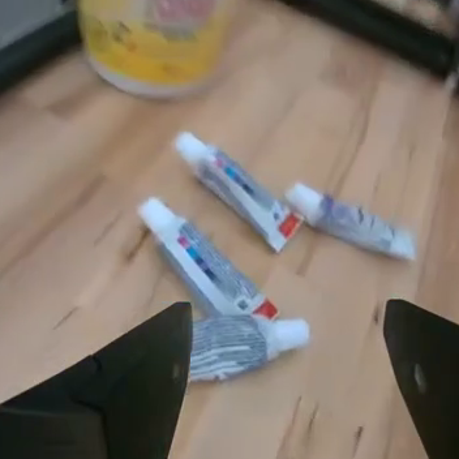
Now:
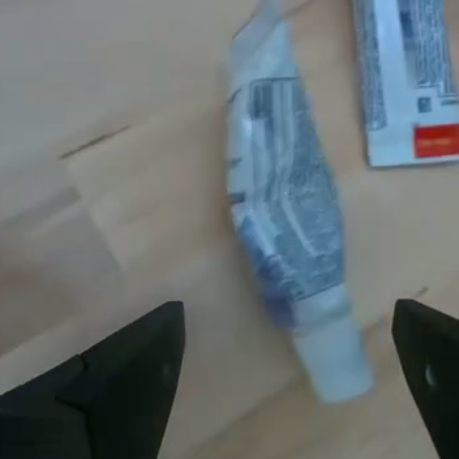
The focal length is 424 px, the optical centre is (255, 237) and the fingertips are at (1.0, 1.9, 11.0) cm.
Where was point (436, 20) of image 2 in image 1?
[222, 262]
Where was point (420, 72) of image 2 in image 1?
[231, 291]
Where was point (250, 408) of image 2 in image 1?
out of view
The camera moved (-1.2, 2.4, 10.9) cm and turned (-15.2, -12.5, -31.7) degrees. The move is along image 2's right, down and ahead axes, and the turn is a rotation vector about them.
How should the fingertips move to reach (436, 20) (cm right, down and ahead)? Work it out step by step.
In image 1: (222, 262)
Lens distortion: small
Corrected for the turn = (222, 262) rotated by (15.2, 12.5, 31.7) degrees = (334, 157)
Disparity in y = 157 − 20 = 137 px
Pixels from centre = 157 − 237 = -80 px
Depth = (focal length × move down − pixels from centre × move ahead) / disparity = (424 × 2.4 − (-80) × 10.9) / 137 = (1017.6 − (-872)) / 137 = 1889.6 / 137 = 13.8 cm
Right of the camera = (x − centre x) × depth / focal length = (436 − 255) × 13.8 / 424 = 5.9 cm
Down from the camera = (y − centre y) × depth / focal length = (20 − 237) × 13.8 / 424 = -7.1 cm
Offset = (right, down, depth) − fingertips = (5.9, -7.1, 13.8) − (1.0, 1.9, 11.0) = (4.9, -9.0, 2.8) cm
Is that point where the fingertips would close? no
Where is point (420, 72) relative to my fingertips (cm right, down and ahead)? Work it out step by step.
In image 1: (231, 291)
Lens distortion: small
Corrected for the turn = (231, 291) rotated by (15.2, 12.5, 31.7) degrees = (326, 188)
Disparity in y = 188 − 72 = 116 px
Pixels from centre = 188 − 237 = -49 px
Depth = (focal length × move down − pixels from centre × move ahead) / disparity = (424 × 2.4 − (-49) × 10.9) / 116 = (1017.6 − (-534.1)) / 116 = 1551.7 / 116 = 13.4 cm
Right of the camera = (x − centre x) × depth / focal length = (420 − 255) × 13.4 / 424 = 5.2 cm
Down from the camera = (y − centre y) × depth / focal length = (72 − 237) × 13.4 / 424 = -5.2 cm
Offset = (right, down, depth) − fingertips = (5.2, -5.2, 13.4) − (1.0, 1.9, 11.0) = (4.2, -7.1, 2.4) cm
Is that point where the fingertips would close? no
